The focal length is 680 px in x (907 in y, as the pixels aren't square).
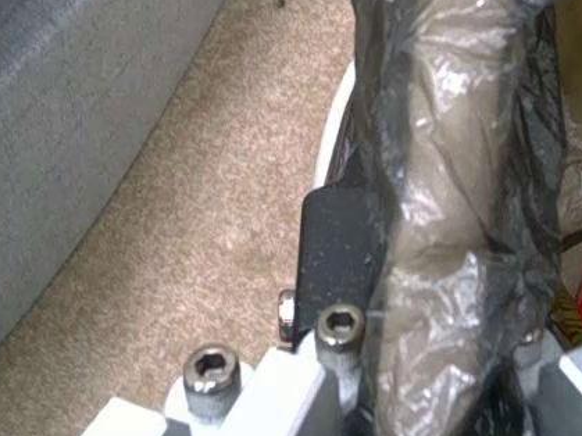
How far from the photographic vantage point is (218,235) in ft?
1.790

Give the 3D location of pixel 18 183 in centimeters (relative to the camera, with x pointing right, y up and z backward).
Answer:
(-16.8, 1.7, -43.3)

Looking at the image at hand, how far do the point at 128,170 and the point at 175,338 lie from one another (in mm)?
118

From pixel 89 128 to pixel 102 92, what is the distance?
2.1cm

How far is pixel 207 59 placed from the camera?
0.618 metres

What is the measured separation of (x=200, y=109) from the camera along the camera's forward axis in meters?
0.596

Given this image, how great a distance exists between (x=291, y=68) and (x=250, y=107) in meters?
0.052

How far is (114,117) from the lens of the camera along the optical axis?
50.7 centimetres

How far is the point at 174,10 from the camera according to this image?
0.539 meters

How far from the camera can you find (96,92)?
47.2cm

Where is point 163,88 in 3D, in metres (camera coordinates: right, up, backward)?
(-0.105, 0.082, -0.566)

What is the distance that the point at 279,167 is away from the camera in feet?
1.892

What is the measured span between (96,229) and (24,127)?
0.132 meters

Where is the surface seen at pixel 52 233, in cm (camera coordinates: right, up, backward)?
(-16.5, -0.7, -48.8)

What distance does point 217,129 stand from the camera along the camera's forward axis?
0.588 m

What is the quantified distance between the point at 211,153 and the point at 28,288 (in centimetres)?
16.4

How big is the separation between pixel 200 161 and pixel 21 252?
0.158 metres

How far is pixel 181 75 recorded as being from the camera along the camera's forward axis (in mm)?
597
